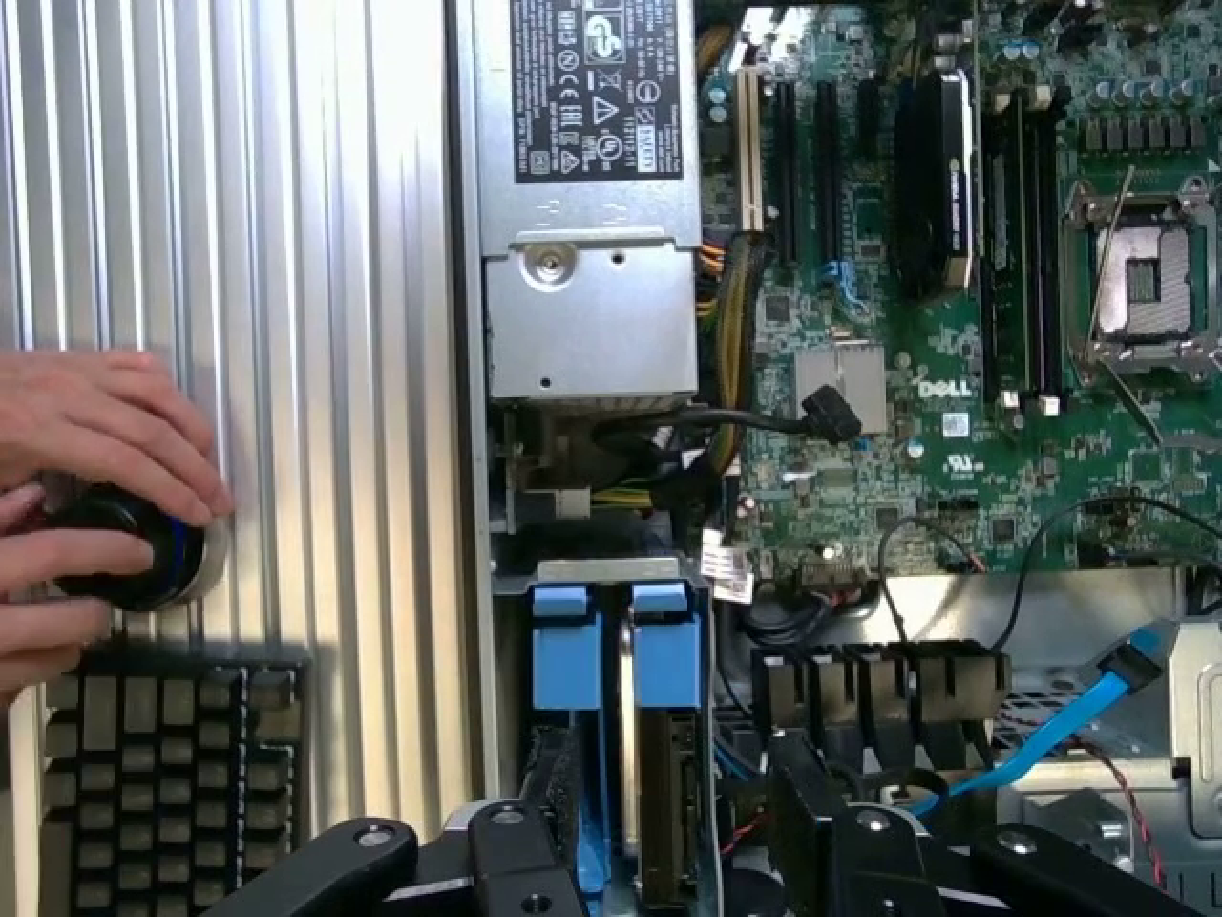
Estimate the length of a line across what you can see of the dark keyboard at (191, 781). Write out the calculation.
Actual size ≈ 12.1 cm
Edge pixels: (44, 781), (302, 781)
Apparent size = 302 - 44 = 258 px
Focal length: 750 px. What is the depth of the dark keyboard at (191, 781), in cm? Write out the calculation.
Distance = focal length · actual size / apparent size = 750 · 12.1 / 258 = 35.2 cm
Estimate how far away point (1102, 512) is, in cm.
36.8
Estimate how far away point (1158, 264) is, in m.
0.372
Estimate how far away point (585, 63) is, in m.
0.223
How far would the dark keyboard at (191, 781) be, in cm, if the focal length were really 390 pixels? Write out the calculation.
Distance = focal length · actual size / apparent size = 390 · 12.1 / 258 = 18.3 cm
